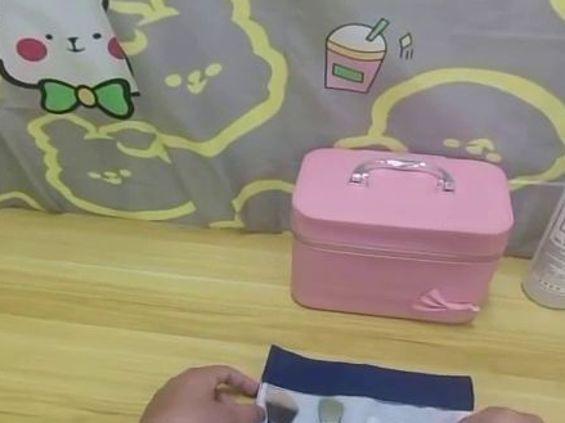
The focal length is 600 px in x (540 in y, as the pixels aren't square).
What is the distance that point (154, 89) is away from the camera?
1.906ft

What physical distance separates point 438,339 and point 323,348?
0.376 ft

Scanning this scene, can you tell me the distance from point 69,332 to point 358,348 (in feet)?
0.94

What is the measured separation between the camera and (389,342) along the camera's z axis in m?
0.57

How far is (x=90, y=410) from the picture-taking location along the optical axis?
1.665ft

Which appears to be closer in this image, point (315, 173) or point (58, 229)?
point (315, 173)

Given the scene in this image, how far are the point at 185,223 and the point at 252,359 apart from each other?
235 millimetres

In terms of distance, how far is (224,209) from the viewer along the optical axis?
2.266 ft

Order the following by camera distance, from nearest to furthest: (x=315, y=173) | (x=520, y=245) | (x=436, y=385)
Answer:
(x=436, y=385) < (x=315, y=173) < (x=520, y=245)

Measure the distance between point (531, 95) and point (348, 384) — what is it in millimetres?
335

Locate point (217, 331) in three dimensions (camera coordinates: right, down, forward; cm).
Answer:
(-6.6, 13.4, 59.1)

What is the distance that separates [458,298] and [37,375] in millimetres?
403

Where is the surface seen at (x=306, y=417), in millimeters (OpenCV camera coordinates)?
(21, 194, 490)

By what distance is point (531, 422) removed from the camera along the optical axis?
1.368 feet

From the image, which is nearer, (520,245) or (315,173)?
(315,173)

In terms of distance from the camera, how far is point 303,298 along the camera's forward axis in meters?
0.62

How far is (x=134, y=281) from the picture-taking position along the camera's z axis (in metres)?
0.65

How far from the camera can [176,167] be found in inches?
25.85

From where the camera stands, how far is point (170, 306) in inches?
24.36

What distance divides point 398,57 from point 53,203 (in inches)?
17.65

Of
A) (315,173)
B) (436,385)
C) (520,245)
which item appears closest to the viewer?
(436,385)

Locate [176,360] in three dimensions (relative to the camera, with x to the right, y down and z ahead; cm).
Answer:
(-10.1, 15.9, 55.8)
